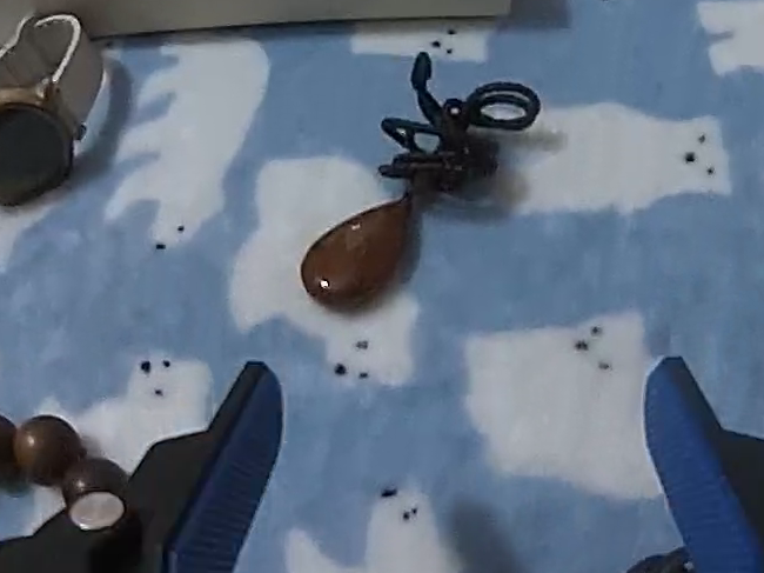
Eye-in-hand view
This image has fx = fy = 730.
1. To move the watch at (17, 131) away from the middle of the image, do I slide it left or right?
left
2. If the box drawn around the watch at (17, 131) is expanded until it covers the brown teardrop pendant at (355, 258) too, which vertical edge of the box stays where it was, the right or left one?
left
